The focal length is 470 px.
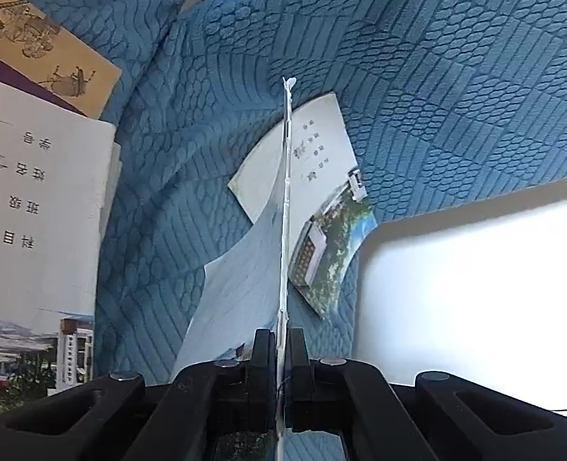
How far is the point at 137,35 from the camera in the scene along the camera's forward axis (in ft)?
1.037

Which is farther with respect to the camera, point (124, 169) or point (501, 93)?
point (501, 93)

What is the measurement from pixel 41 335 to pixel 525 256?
1.858 ft

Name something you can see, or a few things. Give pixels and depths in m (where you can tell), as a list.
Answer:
- thin notebook (243,296)
- blue textured cover (505,38): 0.337 m
- pale floor (492,309): 0.563 m
- smaller booklet (316,195): 0.493 m

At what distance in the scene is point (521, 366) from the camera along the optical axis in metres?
0.509

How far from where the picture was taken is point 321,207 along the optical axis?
50.1 cm

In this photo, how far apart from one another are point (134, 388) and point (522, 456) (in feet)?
0.237

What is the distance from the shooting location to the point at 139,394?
0.089m

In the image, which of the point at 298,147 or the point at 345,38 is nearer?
the point at 345,38

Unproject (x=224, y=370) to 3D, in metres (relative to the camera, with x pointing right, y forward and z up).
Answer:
(-0.013, 0.102, -0.031)

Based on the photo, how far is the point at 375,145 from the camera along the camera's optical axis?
501 mm

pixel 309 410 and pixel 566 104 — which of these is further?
pixel 566 104

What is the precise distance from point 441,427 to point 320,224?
0.420 meters

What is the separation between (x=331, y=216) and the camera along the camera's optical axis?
51.6 centimetres

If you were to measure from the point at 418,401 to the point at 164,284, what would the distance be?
0.247m

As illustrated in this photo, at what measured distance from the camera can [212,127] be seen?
0.355 metres

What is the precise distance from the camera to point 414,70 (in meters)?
0.394

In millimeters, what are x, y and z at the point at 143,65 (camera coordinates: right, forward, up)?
(-103, 325, 122)
